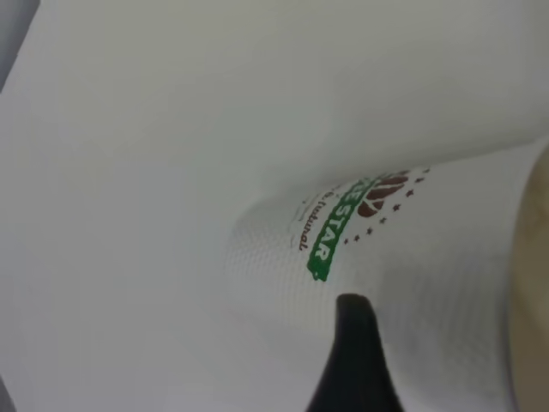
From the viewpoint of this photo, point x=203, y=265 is 12.9 inches away.
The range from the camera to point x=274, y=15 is 10.2 inches.
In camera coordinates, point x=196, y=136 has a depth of 12.1 inches.
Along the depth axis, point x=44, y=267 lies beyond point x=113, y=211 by 2.9 inches.
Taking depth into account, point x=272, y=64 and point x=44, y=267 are 11.4 inches apart.
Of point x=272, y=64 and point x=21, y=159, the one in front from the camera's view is point x=272, y=64.
